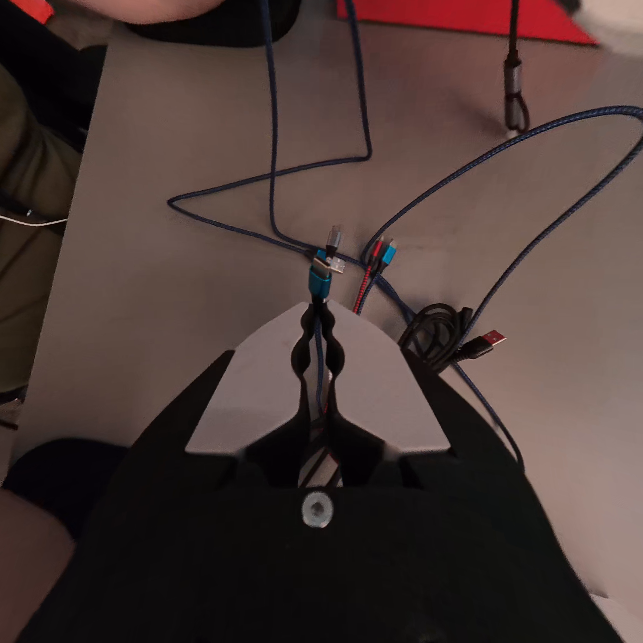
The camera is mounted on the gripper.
**Question:** ok so the surface at (275, 172) and the surface at (405, 373), which one is further away from the camera in this shot
[A] the surface at (405, 373)
[B] the surface at (275, 172)
**Answer:** B

**Question:** Quick check: how far is the surface at (311, 169) from the surface at (405, 373)?
[A] 232 mm
[B] 32 mm
[C] 119 mm
[D] 61 mm
**Answer:** A

**Question:** Please give distance of the surface at (275, 172) from the surface at (211, 31).
[A] 157 mm
[B] 456 mm
[C] 267 mm
**Answer:** A

**Question:** How long would a straight line from the surface at (435, 55) to the surface at (157, 3) be?
[A] 452 mm
[B] 254 mm
[C] 803 mm
**Answer:** B

**Question:** What's the distance from my viewpoint to the surface at (583, 87)?
[A] 122 mm
[B] 29 mm
[C] 59 mm
[D] 251 mm
**Answer:** D

**Question:** Tell me the distance between the camera and the surface at (435, 55).
[A] 66 mm
[B] 33 mm
[C] 261 mm
[D] 131 mm
**Answer:** C

**Question:** From this vantage point, how far off is the surface at (211, 31)?
[A] 260 mm
[B] 158 mm
**Answer:** A

